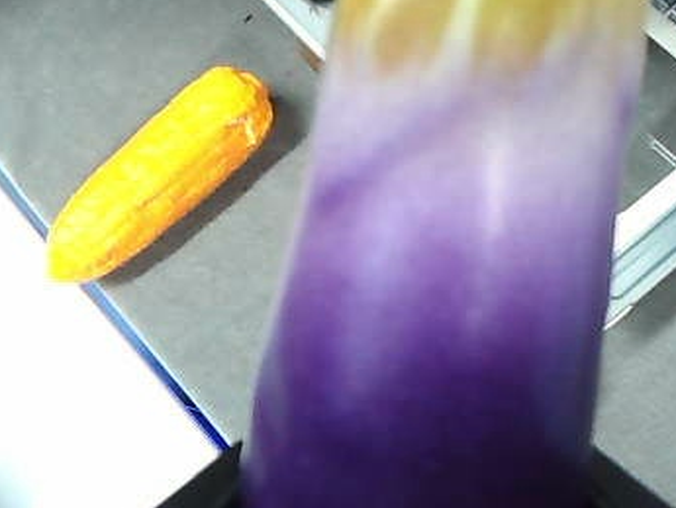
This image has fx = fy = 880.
[request] How far from the camera would you say the corn cob at (163, 171) is (millimetres)? A rough figure will do. Reply in plain English.
[reply] Its depth is about 431 mm.
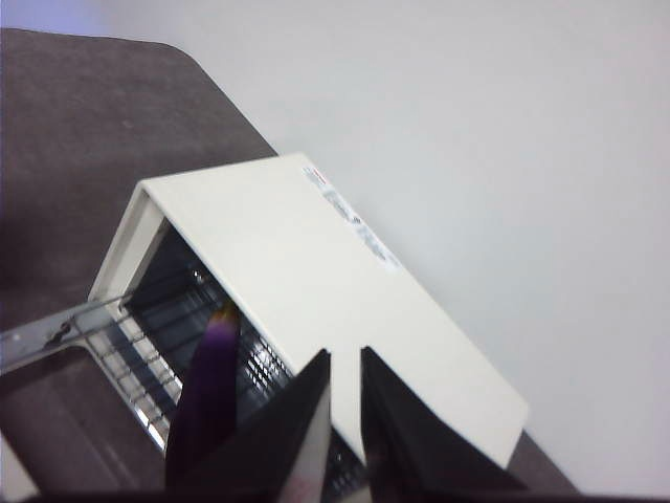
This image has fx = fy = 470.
[request] How far from the camera would you say the top panel at (305, 272) is (millimetres)? A rough figure will do. Reply in plain English.
[reply] Its depth is about 399 mm.
